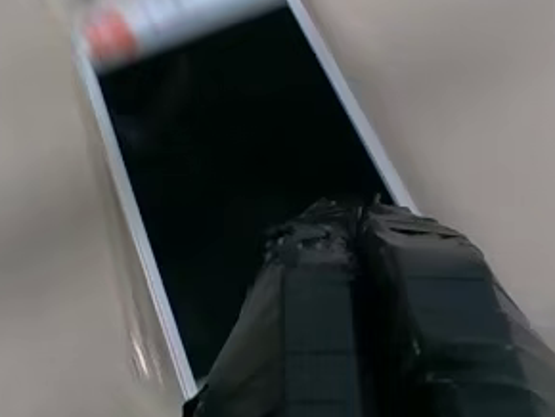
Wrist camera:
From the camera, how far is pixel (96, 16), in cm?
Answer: 19.3 cm
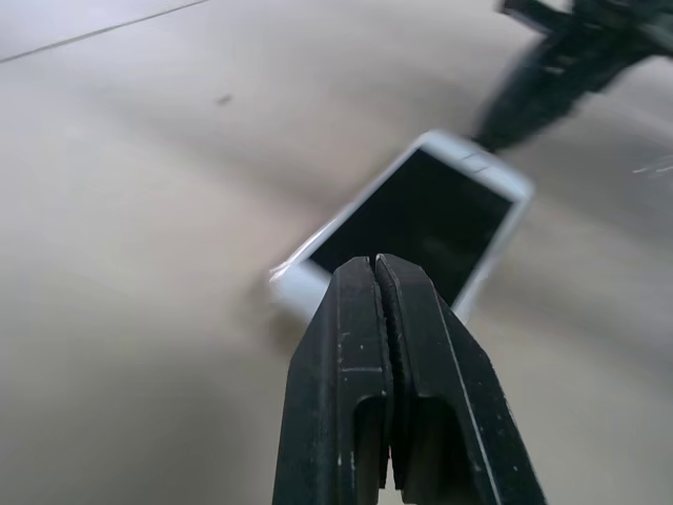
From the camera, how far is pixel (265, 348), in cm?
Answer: 11.5 cm
